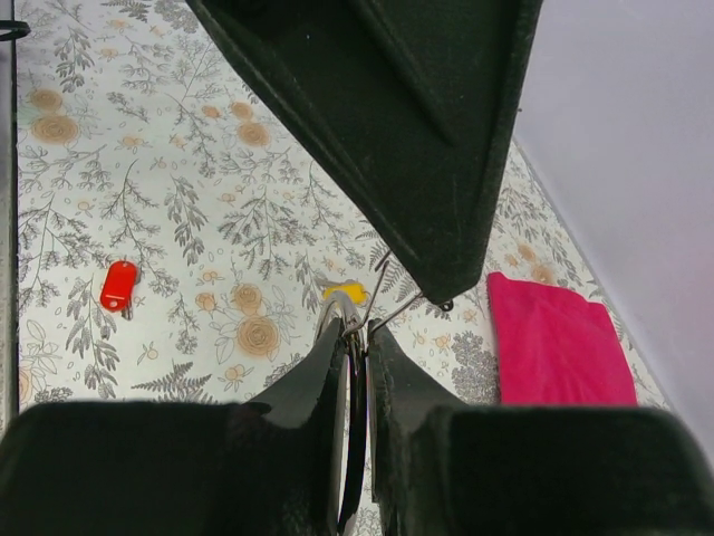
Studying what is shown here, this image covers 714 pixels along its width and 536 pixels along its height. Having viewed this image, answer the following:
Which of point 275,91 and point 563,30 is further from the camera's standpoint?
point 563,30

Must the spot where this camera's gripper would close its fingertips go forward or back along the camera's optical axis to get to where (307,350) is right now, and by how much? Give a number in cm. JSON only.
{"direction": "forward", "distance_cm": 26.9}

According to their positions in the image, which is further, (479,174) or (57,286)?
(57,286)

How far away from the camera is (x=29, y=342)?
0.332m

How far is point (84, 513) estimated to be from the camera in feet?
0.096

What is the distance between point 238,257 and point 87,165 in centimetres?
17.1

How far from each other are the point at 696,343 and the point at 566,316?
199 mm

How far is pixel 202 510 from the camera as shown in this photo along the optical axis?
0.102 ft

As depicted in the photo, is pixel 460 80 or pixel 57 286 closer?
pixel 460 80

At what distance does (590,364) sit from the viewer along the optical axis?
524mm

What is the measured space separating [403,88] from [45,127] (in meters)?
0.480

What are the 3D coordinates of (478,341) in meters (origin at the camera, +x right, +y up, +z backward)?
(0.136, -0.079, -0.507)

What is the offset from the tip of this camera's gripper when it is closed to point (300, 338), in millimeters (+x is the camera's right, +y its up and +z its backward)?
(-57, -45, -272)

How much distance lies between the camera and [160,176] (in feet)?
1.475

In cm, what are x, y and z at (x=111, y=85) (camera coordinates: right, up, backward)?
(-27.9, 20.9, -48.3)

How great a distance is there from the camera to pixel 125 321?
1.202 feet

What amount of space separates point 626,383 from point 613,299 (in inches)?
6.53

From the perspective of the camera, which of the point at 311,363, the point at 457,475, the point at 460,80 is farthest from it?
the point at 311,363

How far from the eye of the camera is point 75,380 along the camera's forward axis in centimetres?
33.1

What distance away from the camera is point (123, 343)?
35.7cm

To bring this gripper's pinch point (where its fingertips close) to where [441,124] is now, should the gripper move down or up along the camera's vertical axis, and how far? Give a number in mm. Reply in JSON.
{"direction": "up", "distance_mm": 47}

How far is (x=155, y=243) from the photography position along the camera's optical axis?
0.411m

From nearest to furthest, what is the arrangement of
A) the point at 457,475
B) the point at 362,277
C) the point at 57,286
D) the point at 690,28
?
the point at 457,475
the point at 57,286
the point at 362,277
the point at 690,28

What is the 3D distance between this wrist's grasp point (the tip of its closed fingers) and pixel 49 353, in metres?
0.305

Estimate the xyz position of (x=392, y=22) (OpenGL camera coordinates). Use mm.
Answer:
(5, 44, -76)

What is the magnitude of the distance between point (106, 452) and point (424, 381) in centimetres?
6.9

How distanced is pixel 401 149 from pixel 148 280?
0.365 metres
